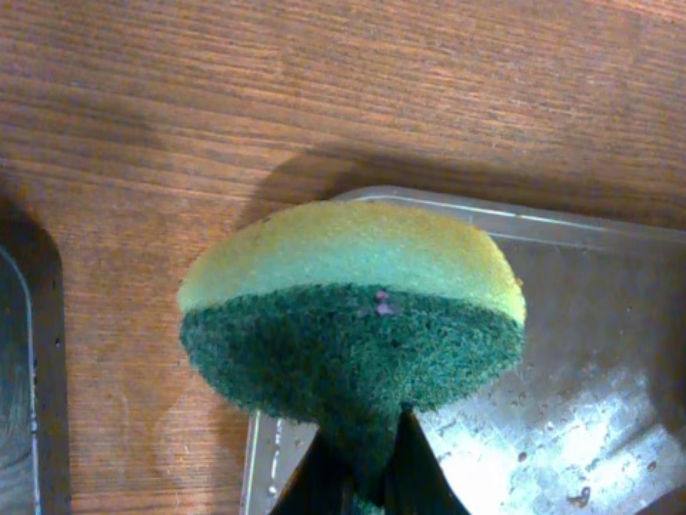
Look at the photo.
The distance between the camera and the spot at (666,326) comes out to 237 mm.
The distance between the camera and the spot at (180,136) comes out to 189 mm.
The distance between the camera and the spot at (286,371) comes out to 82 mm.
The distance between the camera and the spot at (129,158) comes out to 188 mm.
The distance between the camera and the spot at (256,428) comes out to 216 mm.
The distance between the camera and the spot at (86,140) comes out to 185 mm.
